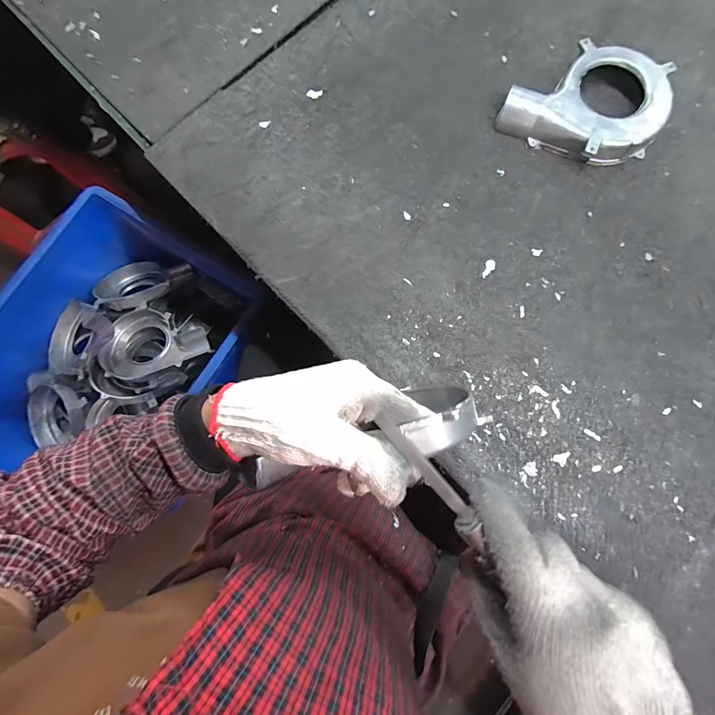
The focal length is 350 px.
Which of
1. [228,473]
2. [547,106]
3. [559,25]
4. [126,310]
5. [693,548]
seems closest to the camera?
[228,473]

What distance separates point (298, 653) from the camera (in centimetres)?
22.6

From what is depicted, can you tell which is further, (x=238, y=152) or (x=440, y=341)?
(x=238, y=152)

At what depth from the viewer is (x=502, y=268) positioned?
42.1 cm

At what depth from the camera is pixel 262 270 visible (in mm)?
424

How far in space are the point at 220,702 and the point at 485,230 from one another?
1.565ft

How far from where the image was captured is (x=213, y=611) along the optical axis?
8.48 inches

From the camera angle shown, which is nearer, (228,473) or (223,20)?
(228,473)

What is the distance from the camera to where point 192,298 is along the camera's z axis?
772mm

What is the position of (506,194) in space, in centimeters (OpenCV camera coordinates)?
(18.8, -20.6, 44.0)

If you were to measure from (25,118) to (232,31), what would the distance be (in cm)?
74.3

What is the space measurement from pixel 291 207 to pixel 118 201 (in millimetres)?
426

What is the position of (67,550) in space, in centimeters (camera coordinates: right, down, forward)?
(-21.4, 14.2, 25.7)

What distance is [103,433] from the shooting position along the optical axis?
0.867 ft

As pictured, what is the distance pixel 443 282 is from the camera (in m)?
0.419

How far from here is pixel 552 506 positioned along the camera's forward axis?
0.375m

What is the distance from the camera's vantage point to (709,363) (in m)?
0.399

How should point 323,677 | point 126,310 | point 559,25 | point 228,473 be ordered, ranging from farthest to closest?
point 126,310 → point 559,25 → point 228,473 → point 323,677

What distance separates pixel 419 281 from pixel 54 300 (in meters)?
0.724

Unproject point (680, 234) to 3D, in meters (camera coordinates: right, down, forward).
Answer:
(0.396, -0.151, 0.428)

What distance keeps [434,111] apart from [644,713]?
588mm

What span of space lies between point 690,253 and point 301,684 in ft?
1.915

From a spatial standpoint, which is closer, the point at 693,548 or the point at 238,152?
the point at 693,548
